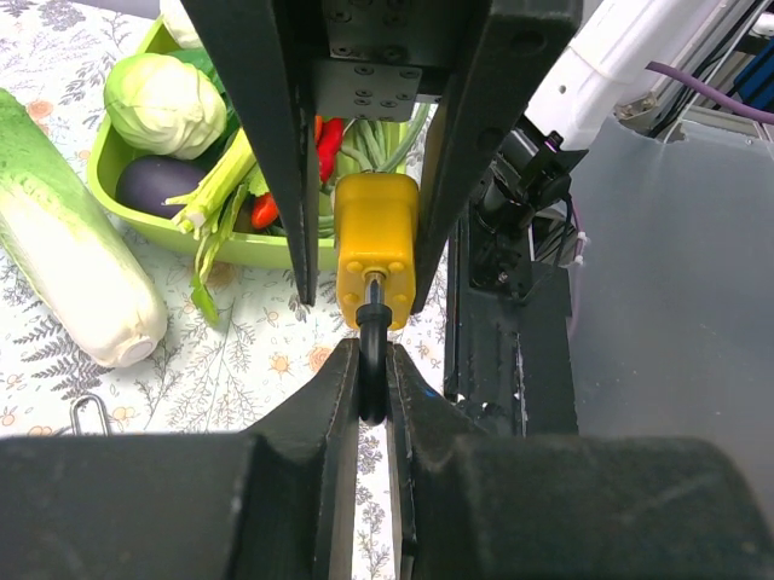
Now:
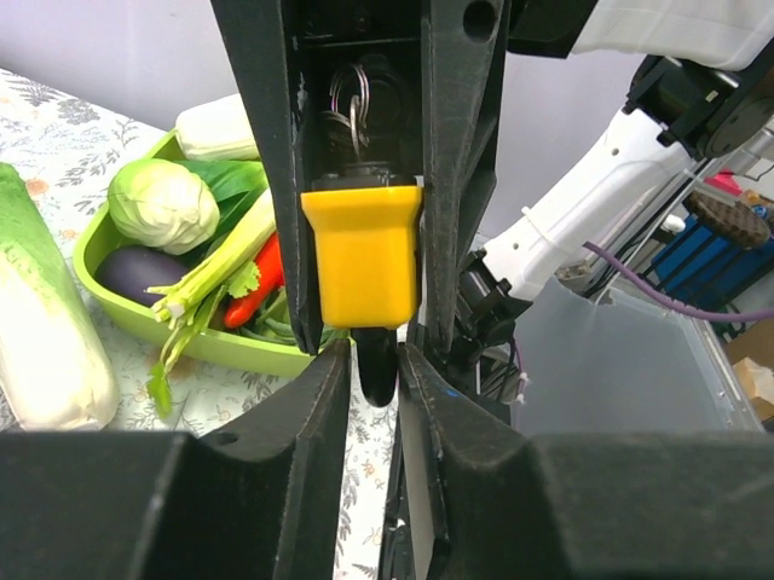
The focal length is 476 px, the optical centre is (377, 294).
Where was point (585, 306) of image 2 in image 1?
[652, 147]
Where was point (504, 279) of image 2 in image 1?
[554, 132]
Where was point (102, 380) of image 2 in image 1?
[145, 298]
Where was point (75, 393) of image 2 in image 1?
[124, 317]
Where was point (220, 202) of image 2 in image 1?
[224, 93]
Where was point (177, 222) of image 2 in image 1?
[181, 124]
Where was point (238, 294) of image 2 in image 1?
[260, 191]
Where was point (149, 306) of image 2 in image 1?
[170, 218]
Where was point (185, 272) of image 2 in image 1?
[202, 176]
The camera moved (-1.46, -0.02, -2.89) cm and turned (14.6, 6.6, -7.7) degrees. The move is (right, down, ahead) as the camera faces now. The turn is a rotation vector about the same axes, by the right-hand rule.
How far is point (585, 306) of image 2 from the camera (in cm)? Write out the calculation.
Same point in image 1: (652, 147)
Lens distortion: small
Without the rotation = (652, 147) rotated by (-14.6, -6.6, 7.7) degrees = (583, 308)
Shift in x = 583 − 585 = -2 px, too small to triangulate
Estimated depth ≈ 78.6 cm
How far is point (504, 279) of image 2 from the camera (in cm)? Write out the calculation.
Same point in image 1: (554, 132)
Lens distortion: small
Without the rotation = (554, 132) rotated by (-14.6, -6.6, 7.7) degrees = (498, 281)
Shift in x = 498 − 504 = -6 px, too small to triangulate
Estimated depth ≈ 47.7 cm
